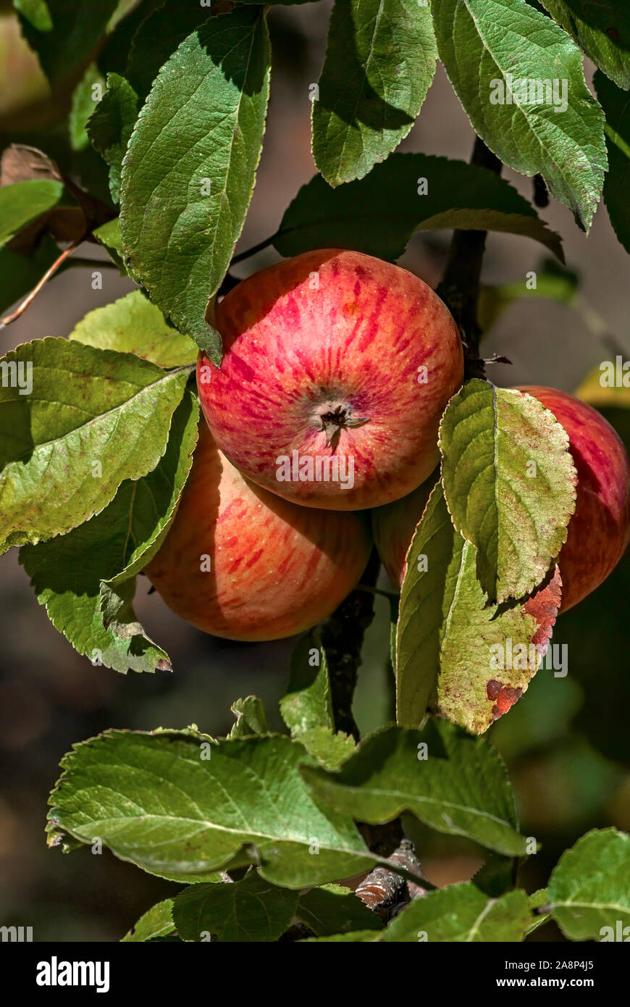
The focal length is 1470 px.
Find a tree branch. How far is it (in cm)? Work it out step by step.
Pixel: (467, 274)
Edges: (467, 374), (477, 137)
Size in pixels = √((477 - 467)² + (374 - 137)²) = 237 px
Physical size ≈ 8.0 cm
Depth = focal length · physical size / size in pixels = 1470 · 8.0 / 237 = 49.6 cm
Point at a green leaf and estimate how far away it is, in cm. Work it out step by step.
Pixel: (196, 165)
Edges: (169, 316), (227, 14)
Size in pixels = √((227 - 169)² + (316 - 14)²) = 308 px
Physical size ≈ 8.1 cm
Depth = focal length · physical size / size in pixels = 1470 · 8.1 / 308 = 38.7 cm
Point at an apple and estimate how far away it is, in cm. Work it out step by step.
Pixel: (332, 379)
Edges: (292, 498), (371, 257)
Size in pixels = √((371 - 292)² + (498 - 257)²) = 254 px
Physical size ≈ 6.9 cm
Depth = focal length · physical size / size in pixels = 1470 · 6.9 / 254 = 39.9 cm
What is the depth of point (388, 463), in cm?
40.1
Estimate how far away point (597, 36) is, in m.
0.394
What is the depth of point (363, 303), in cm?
39.4
